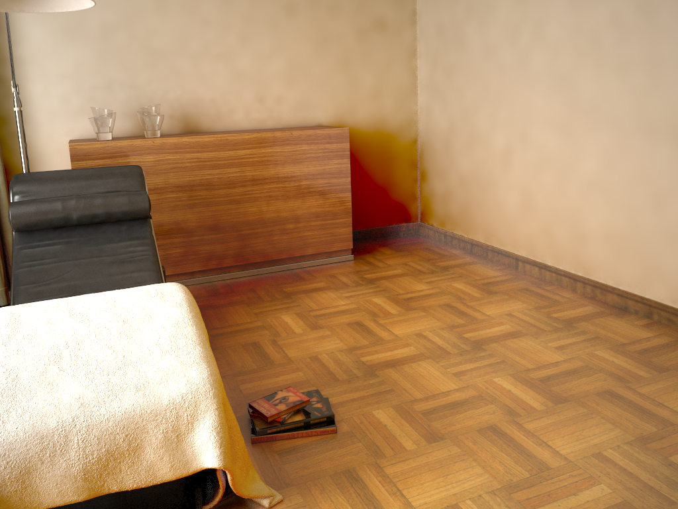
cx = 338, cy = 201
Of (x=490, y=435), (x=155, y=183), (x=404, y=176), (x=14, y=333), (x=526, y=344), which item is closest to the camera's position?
(x=14, y=333)

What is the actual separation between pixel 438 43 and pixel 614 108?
160 centimetres

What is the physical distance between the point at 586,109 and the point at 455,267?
1264mm

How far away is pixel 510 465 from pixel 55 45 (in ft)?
10.7

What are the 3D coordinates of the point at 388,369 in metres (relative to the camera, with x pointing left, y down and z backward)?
(-0.20, 0.68, -2.37)

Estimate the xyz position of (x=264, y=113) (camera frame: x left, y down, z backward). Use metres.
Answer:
(0.51, -0.61, -4.03)

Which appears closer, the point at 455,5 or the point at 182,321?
the point at 182,321

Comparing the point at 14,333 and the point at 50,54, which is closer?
the point at 14,333

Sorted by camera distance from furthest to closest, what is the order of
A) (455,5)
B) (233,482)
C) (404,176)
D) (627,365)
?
(404,176) → (455,5) → (627,365) → (233,482)

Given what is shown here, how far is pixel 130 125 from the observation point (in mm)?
3696

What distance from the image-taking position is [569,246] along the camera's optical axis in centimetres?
321

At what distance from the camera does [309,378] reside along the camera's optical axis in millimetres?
2314

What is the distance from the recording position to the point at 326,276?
3.64 metres

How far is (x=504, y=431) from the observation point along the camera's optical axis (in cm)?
190

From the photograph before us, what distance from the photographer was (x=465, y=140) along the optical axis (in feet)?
13.1

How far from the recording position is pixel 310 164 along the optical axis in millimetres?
3748

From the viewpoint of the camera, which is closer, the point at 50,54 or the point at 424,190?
the point at 50,54

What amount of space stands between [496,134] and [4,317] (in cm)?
291

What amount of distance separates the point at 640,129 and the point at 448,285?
4.28ft

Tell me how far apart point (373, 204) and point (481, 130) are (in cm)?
105

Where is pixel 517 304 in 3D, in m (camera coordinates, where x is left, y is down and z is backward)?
(-0.93, 0.53, -3.04)

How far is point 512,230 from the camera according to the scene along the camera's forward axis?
3642 mm

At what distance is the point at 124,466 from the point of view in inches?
55.0
